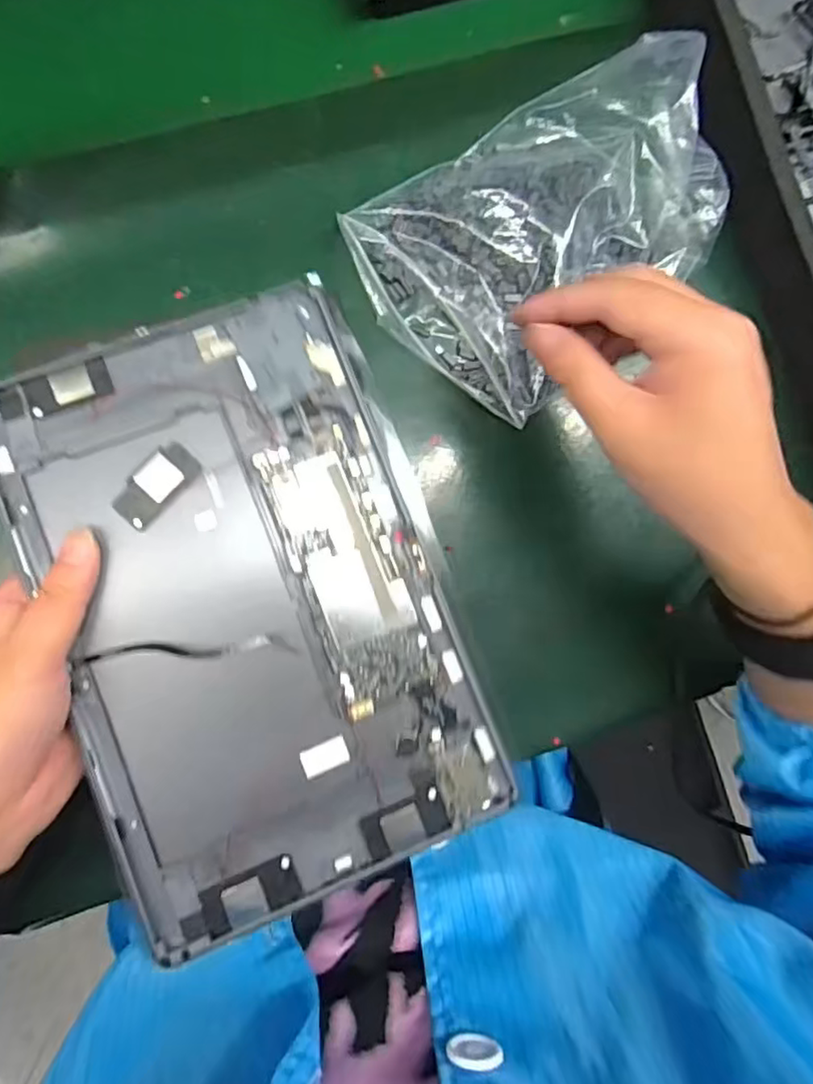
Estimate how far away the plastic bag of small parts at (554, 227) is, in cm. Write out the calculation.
Endpoints: (352, 262), (706, 48)
Actual size: about 22.1 cm
Apparent size = sqrt((706 - 352)^2 + (262 - 48)^2) = 414 px
Focal length: about 620 px
Depth = focal length * actual size / apparent size = 620 * 22.1 / 414 = 33.1 cm
